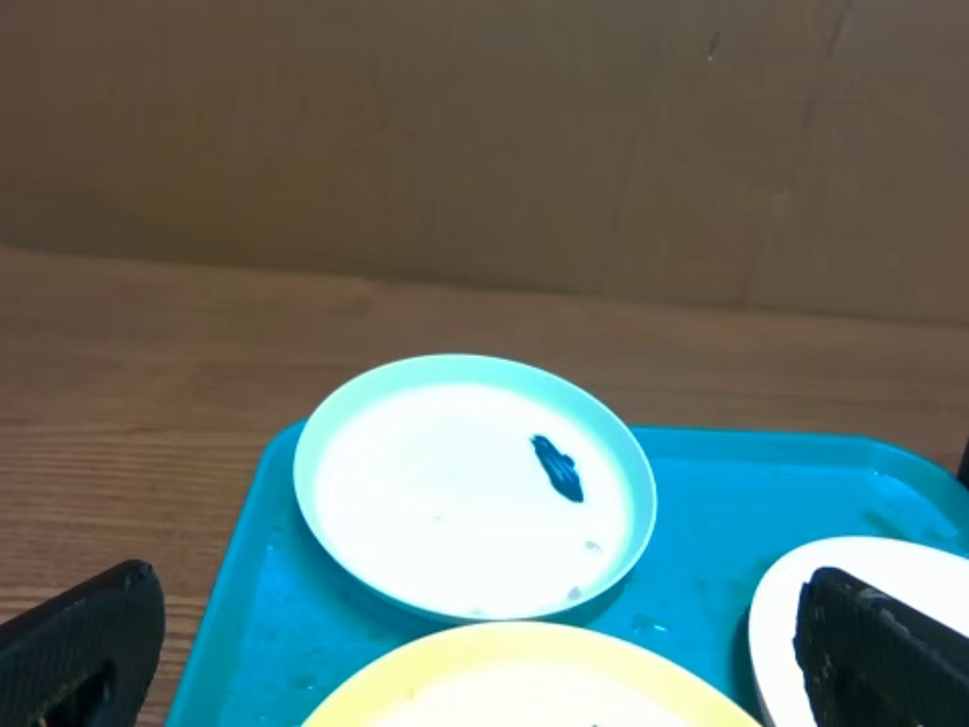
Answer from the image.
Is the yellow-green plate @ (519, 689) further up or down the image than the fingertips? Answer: In the image, the yellow-green plate @ (519, 689) appears further down.
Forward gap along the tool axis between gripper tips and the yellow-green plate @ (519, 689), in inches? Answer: 4.0 in along the approach axis.
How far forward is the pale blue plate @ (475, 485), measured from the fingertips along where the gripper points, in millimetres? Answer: About 217 mm, forward only.
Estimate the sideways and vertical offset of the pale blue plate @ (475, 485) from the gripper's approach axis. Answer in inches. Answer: It's 0.1 in to the left and 5.5 in down.
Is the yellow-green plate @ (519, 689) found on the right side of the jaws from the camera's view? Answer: yes
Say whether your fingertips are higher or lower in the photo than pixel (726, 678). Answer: The fingertips are higher in the photo.
